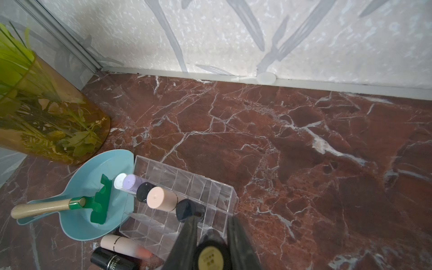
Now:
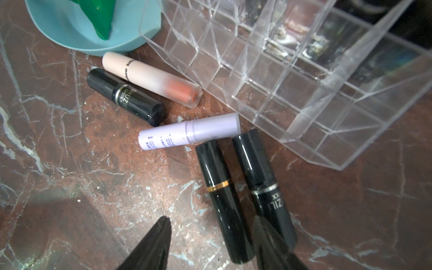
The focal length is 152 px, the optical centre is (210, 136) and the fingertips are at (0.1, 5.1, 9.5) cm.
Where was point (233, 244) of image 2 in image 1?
out of view
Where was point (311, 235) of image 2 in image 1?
out of view
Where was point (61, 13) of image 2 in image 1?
[77, 214]
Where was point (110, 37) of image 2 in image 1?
[106, 221]
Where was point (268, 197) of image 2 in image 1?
out of view
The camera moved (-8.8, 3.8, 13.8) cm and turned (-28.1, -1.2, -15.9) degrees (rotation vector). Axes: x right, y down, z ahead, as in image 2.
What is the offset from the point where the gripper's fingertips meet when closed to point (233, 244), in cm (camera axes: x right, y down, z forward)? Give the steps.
Same point in image 1: out of view, so can't triangulate
Depth ≈ 10.2 cm
Right of the camera ≈ 1.5 cm
Down from the camera ≈ 6.8 cm
From the fingertips = (right, down, depth) − fingertips = (1.5, 6.8, 10.2) − (0.1, 5.1, 9.5) = (1.4, 1.7, 0.7) cm
If I closed now, would that point be between the fingertips? no
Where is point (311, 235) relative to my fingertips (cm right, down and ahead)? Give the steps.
Same point in image 1: out of view, so can't triangulate
Depth ≈ 10.8 cm
Right of the camera ≈ 7.2 cm
Down from the camera ≈ 6.6 cm
From the fingertips = (right, down, depth) − fingertips = (7.2, 6.6, 10.8) − (0.1, 5.1, 9.5) = (7.1, 1.5, 1.3) cm
If I closed now, would that point be between the fingertips? no
